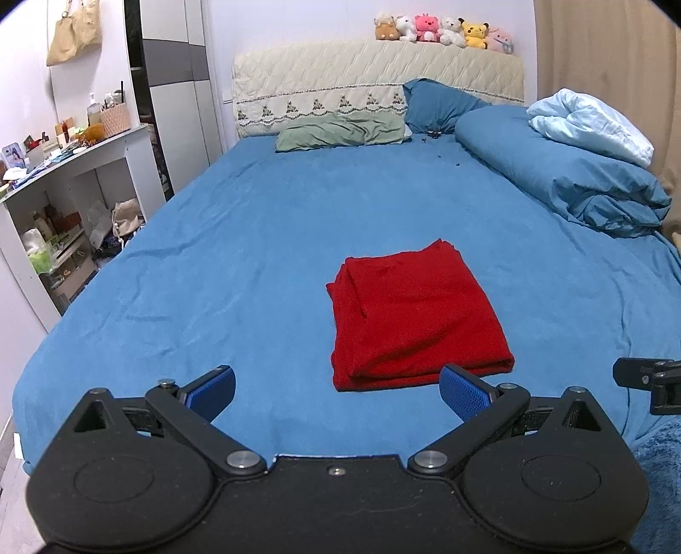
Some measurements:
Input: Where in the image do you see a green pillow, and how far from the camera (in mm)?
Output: (x=341, y=134), 1310 mm
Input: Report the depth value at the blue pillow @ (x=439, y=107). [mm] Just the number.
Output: 1358
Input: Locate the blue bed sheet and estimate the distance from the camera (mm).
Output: (x=238, y=256), 622 mm
